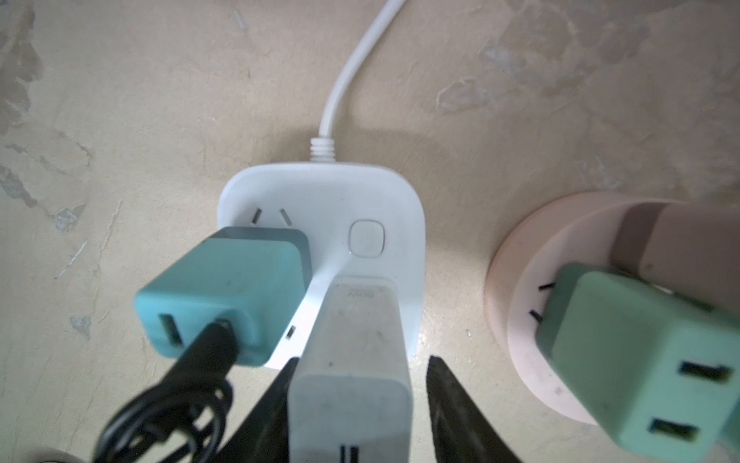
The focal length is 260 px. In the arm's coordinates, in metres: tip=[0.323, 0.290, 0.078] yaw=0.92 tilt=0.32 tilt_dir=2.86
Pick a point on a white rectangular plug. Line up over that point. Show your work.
White rectangular plug: at (349, 404)
Where the gripper would land: (362, 377)
Offset right in the picture ~ 0.000 m
Offset up in the picture ~ 0.016 m, after correcting for the viewing angle (in raw pixels, the point is below the landing spot)
Picture right, in the arm's axes = (cos(yaw), sin(yaw)) = (cos(0.92), sin(0.92)) = (0.606, 0.796)
Picture up, in the arm's axes = (-sin(yaw), cos(yaw)) = (-0.796, 0.606)
Move = offset right * picture right + offset up * picture up = 0.000 * (0.606, 0.796) + 0.016 * (-0.796, 0.606) = (-0.013, 0.010) m
New position = tip + move = (0.323, 0.290) + (-0.013, 0.010) = (0.310, 0.300) m
Length of the move = sqrt((-0.013)**2 + 0.010**2) = 0.016 m
Lined up to begin with (within 0.02 m)? 0.016 < 0.02, so yes
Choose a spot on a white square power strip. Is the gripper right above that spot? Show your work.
White square power strip: at (320, 192)
Where the gripper would land: (362, 377)
Offset right in the picture ~ -0.022 m
Offset up in the picture ~ 0.061 m
Picture right, in the arm's axes = (cos(yaw), sin(yaw)) = (cos(0.92), sin(0.92)) = (0.606, 0.796)
Picture up, in the arm's axes = (-sin(yaw), cos(yaw)) = (-0.796, 0.606)
Move = offset right * picture right + offset up * picture up = -0.022 * (0.606, 0.796) + 0.061 * (-0.796, 0.606) = (-0.062, 0.019) m
New position = tip + move = (0.323, 0.290) + (-0.062, 0.019) = (0.261, 0.309) m
Length of the move = sqrt((-0.062)**2 + 0.019**2) = 0.065 m
Lined up (within 0.02 m)? 0.065 >= 0.02, so no
